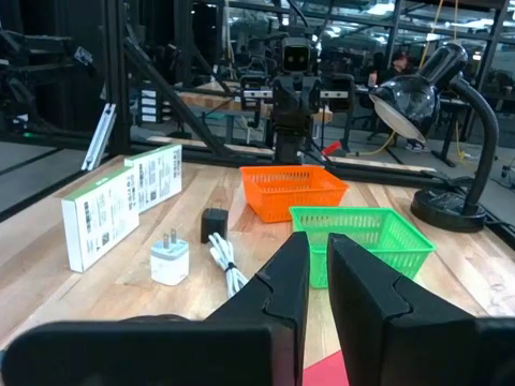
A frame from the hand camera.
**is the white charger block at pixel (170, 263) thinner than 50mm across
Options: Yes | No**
Yes

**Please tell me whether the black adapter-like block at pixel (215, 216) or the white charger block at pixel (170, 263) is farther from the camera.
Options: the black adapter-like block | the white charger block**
the black adapter-like block

